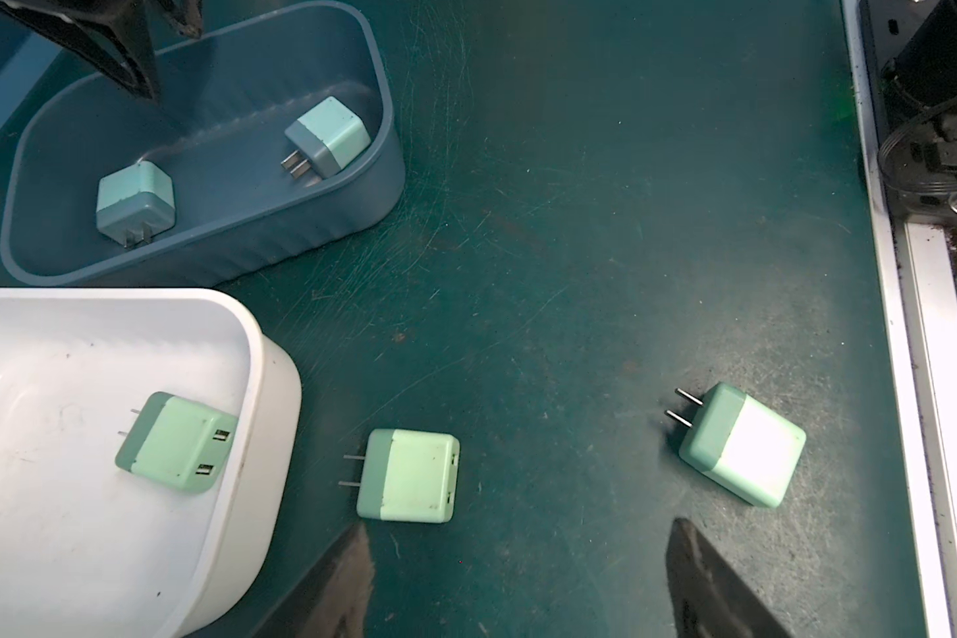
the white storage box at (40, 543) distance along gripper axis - 9.3 centimeters
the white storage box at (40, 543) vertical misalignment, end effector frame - 15.0 centimeters down
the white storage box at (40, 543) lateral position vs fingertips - 26.8 centimeters to the left
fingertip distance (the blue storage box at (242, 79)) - 37.1 centimeters
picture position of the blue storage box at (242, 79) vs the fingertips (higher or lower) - higher
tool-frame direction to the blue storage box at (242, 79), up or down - up
